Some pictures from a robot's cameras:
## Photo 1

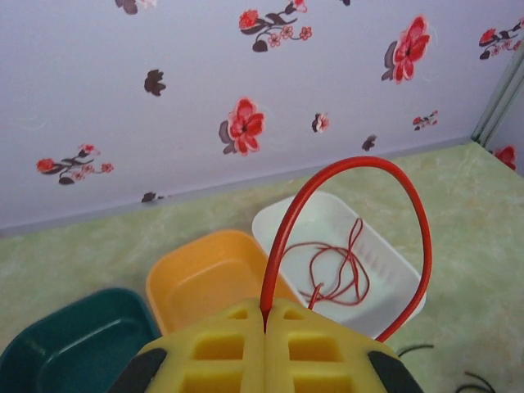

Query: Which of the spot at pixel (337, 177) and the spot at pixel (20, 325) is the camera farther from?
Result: The spot at pixel (337, 177) is deeper.
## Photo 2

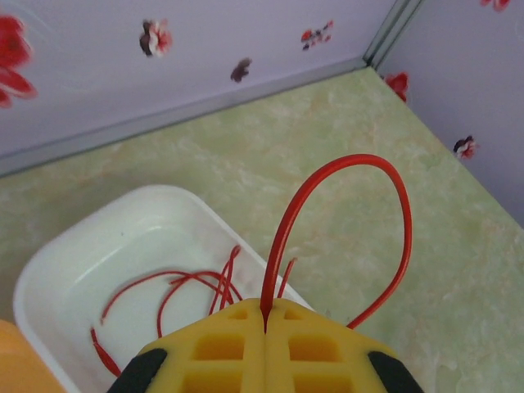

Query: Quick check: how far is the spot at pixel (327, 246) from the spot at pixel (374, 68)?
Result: My estimate is 42.4 cm.
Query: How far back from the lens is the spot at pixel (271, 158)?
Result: Depth: 42.9 cm.
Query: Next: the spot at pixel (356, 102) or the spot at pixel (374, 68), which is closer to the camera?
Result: Should be the spot at pixel (356, 102).
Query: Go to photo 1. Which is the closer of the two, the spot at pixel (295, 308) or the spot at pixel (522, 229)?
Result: The spot at pixel (295, 308) is closer to the camera.
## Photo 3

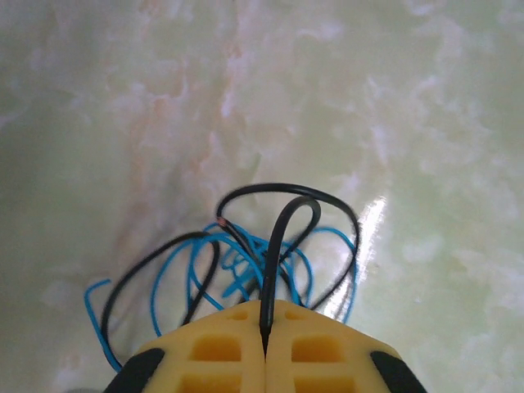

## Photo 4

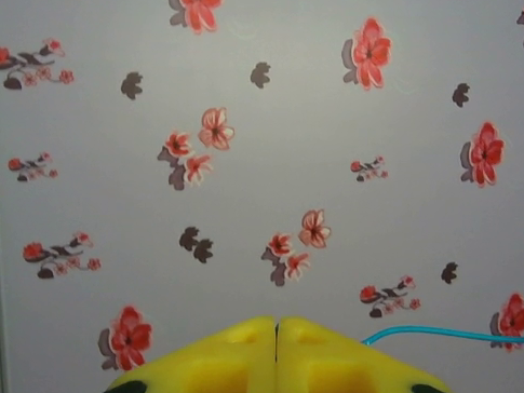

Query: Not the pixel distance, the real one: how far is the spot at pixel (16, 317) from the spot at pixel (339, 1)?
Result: They're about 73.1 cm apart.
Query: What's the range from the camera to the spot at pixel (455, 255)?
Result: About 78.7 cm.
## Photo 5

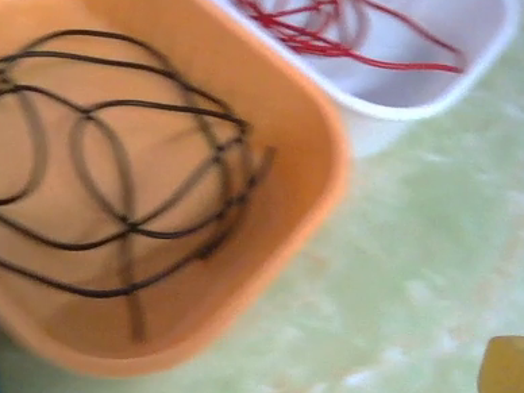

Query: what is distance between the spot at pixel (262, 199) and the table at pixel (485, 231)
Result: They're about 13.5 cm apart.
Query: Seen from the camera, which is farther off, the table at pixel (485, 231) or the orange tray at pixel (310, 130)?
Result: It's the table.
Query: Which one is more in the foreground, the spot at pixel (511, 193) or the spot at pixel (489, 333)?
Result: That's the spot at pixel (489, 333).
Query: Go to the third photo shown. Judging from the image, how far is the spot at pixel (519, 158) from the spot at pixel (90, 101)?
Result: It's about 25.0 cm.
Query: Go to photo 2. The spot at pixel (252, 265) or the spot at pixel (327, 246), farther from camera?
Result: The spot at pixel (327, 246) is the more distant one.
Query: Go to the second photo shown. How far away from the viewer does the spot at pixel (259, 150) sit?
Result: The camera is 43.1 cm from the spot at pixel (259, 150).
